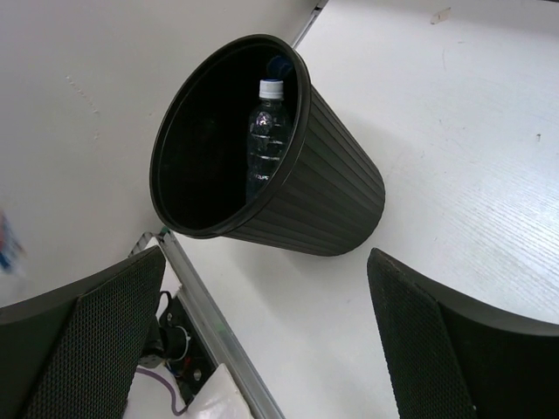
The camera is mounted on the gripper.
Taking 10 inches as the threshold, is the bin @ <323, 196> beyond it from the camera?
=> yes
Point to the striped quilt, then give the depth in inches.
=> I can't see the striped quilt here.
